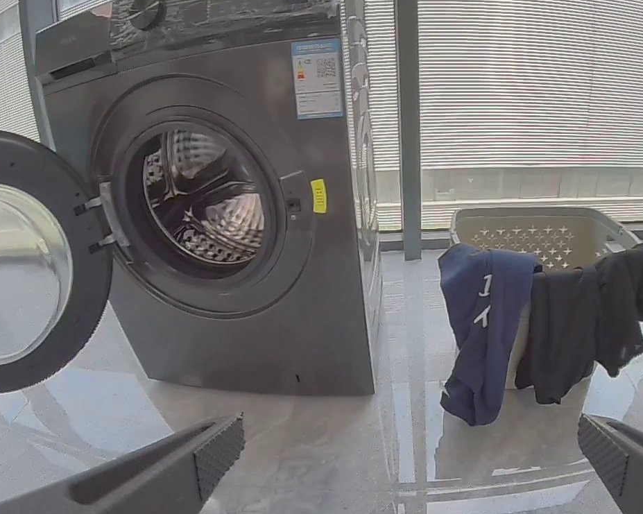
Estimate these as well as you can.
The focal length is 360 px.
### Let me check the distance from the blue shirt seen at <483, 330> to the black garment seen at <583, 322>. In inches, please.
About 7.6in, straight-line.

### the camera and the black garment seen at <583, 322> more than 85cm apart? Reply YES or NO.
NO.

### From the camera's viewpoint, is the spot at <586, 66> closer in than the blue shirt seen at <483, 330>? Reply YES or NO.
NO.

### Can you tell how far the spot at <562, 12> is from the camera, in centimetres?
91.0cm or so.

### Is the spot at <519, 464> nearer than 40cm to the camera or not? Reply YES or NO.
NO.

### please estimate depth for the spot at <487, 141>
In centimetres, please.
It's 119.9cm away.

